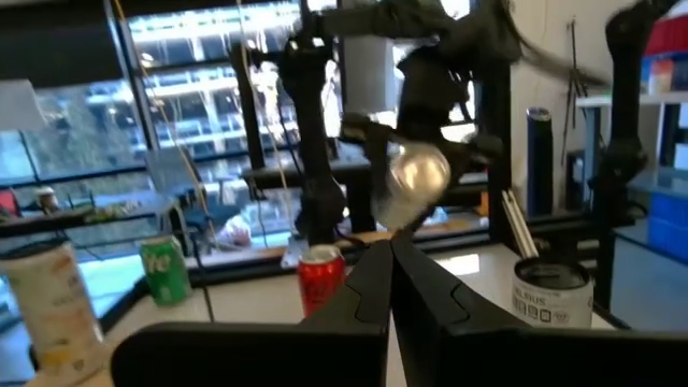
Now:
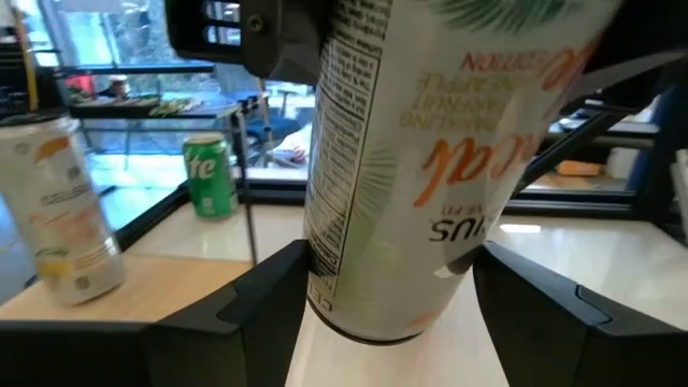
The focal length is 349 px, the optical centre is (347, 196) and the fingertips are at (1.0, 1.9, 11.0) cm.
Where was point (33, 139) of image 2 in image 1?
[48, 261]
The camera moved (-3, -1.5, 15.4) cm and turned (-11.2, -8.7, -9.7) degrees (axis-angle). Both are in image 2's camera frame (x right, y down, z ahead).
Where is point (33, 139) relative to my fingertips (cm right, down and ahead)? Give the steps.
Match in image 1: (48, 261)
Lens distortion: small
Corrected for the turn = (48, 261) rotated by (11.2, 8.7, 9.7) degrees = (130, 148)
Parallax in x = 130 - 33 = 97 px
Pixels from centre = 130 - 347 = -217 px
Depth = (focal length * move right - pixels from centre * move ahead) / parallax = (349 * (-3) - (-217) * 15.4) / 97 = (-1047 - (-3341.8)) / 97 = 2294.8 / 97 = 23.7 cm
Right of the camera: about -21.6 cm
Down from the camera: about -4.0 cm
Offset = (right, down, depth) - fingertips = (-21.6, -4.0, 23.7) - (1.0, 1.9, 11.0) = (-22.6, -5.9, 12.7) cm
Would closing now pinch that exact spot? no
